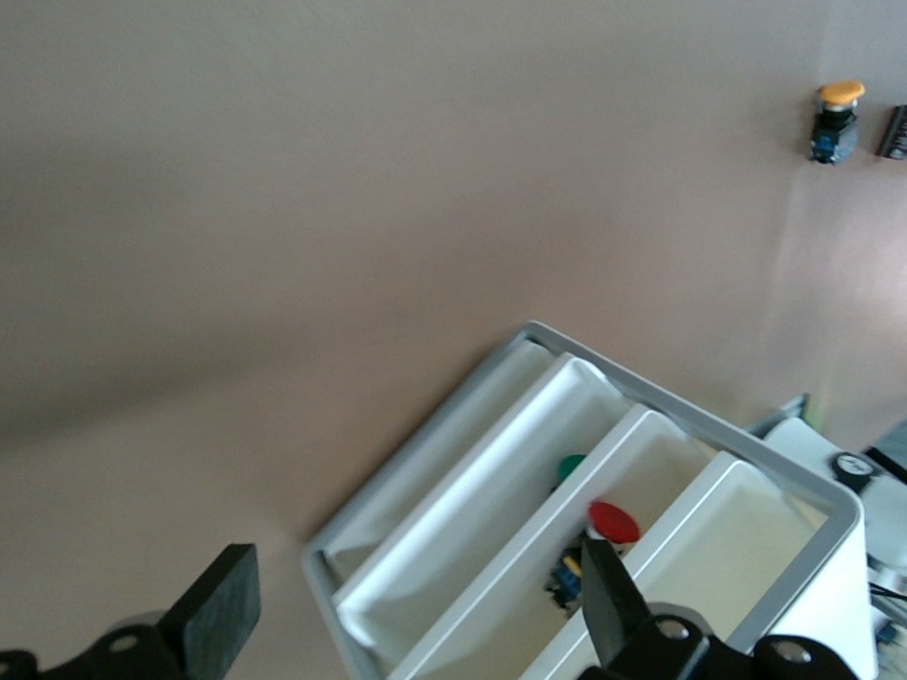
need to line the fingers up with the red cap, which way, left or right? Right, that's it.
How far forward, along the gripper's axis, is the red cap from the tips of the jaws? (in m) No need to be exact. 0.21 meters in the pointing direction.
